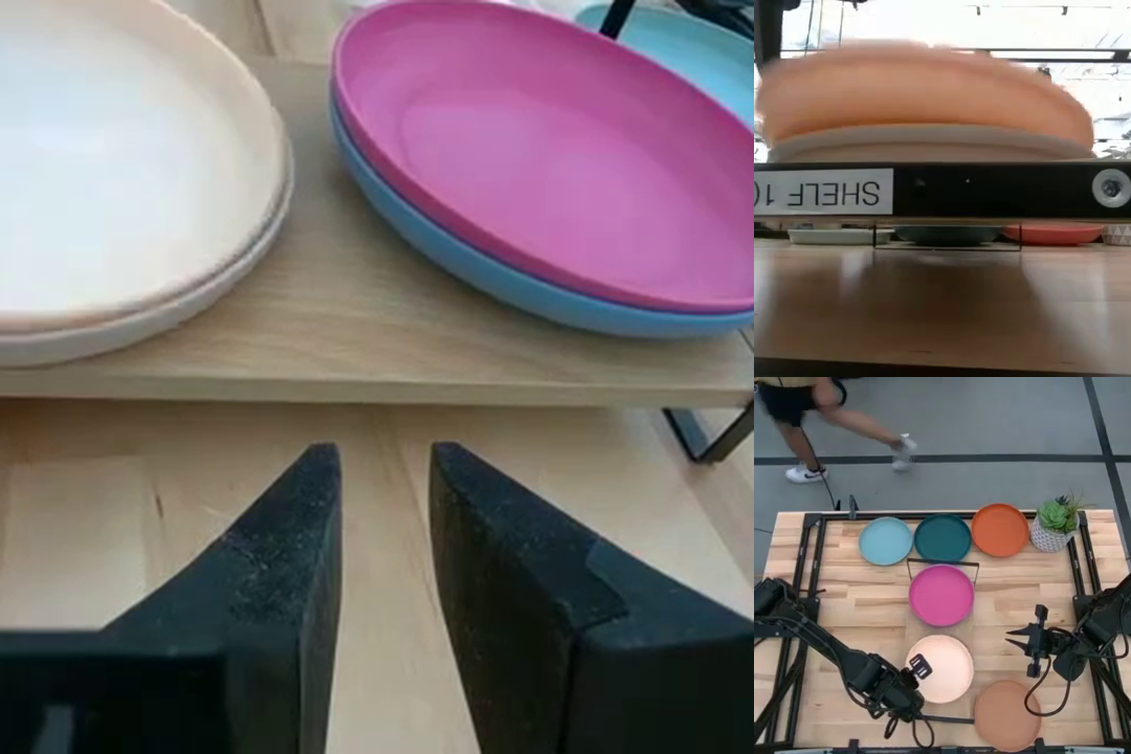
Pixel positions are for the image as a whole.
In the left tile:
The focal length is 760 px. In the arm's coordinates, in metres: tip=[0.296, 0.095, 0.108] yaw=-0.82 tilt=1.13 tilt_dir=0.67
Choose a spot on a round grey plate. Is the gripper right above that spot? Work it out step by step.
Round grey plate: at (82, 341)
Spot straight below the gripper: (282, 736)
Offset right in the picture ~ -0.066 m
Offset up in the picture ~ 0.079 m
Picture right, in the arm's axes = (cos(yaw), sin(yaw)) = (cos(-0.82), sin(-0.82)) = (0.682, -0.731)
Picture up, in the arm's axes = (-sin(yaw), cos(yaw)) = (0.731, 0.682)
Move = offset right * picture right + offset up * picture up = -0.066 * (0.682, -0.731) + 0.079 * (0.731, 0.682) = (0.013, 0.102) m
New position = tip + move = (0.296, 0.095) + (0.013, 0.102) = (0.309, 0.197) m
Distance to move = sqrt(0.013**2 + 0.102**2) = 0.103 m
Lined up (within 0.02 m)? 0.103 >= 0.02, so no
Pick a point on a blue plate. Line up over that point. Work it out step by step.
Blue plate: at (514, 269)
Spot straight below the gripper: (282, 736)
Offset right in the picture ~ 0.055 m
Offset up in the picture ~ 0.112 m
Picture right, in the arm's axes = (cos(yaw), sin(yaw)) = (cos(-0.82), sin(-0.82)) = (0.682, -0.731)
Picture up, in the arm's axes = (-sin(yaw), cos(yaw)) = (0.731, 0.682)
Move = offset right * picture right + offset up * picture up = 0.055 * (0.682, -0.731) + 0.112 * (0.731, 0.682) = (0.119, 0.036) m
New position = tip + move = (0.296, 0.095) + (0.119, 0.036) = (0.415, 0.131) m
Distance to move = sqrt(0.119**2 + 0.036**2) = 0.124 m
Lined up already (within 0.02 m)? 0.124 >= 0.02, so no
